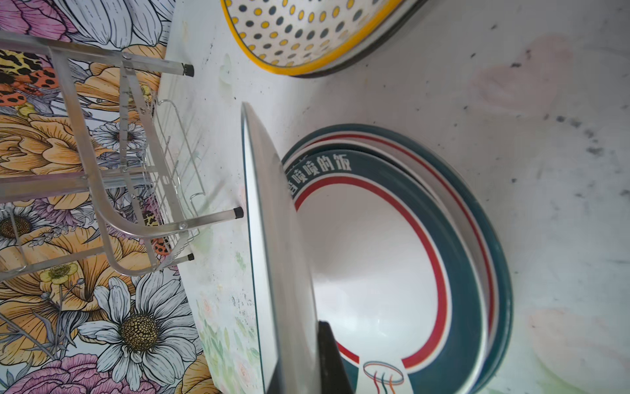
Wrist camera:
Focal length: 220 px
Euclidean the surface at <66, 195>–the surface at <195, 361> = 0.600 m.
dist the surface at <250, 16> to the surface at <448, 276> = 0.215 m.
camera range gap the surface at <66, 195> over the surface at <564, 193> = 0.524 m.
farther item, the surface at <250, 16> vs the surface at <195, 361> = The surface at <195, 361>.
